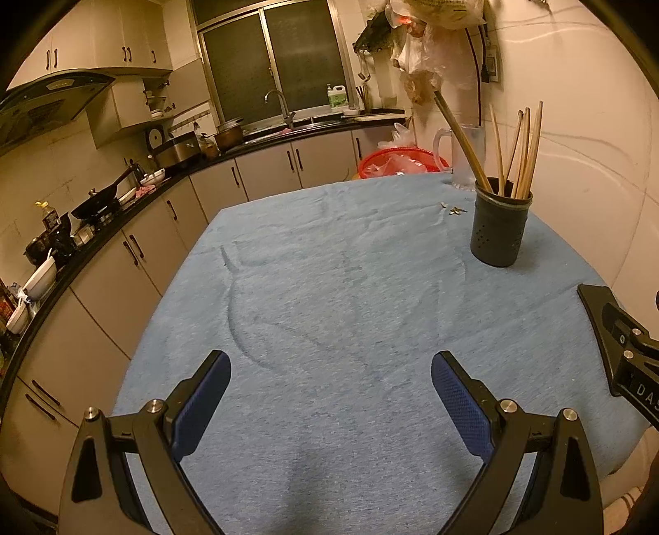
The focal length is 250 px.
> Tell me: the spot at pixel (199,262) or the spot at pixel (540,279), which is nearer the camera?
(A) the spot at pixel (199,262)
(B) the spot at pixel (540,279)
B
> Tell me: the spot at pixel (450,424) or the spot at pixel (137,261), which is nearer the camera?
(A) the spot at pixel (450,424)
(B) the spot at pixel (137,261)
A
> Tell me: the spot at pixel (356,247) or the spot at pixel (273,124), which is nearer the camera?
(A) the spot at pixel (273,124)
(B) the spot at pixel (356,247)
B
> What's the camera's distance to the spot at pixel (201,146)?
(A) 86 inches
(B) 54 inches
B
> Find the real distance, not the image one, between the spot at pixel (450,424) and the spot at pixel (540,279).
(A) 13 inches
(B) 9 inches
B
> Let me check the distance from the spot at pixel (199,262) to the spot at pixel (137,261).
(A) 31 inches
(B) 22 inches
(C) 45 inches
A
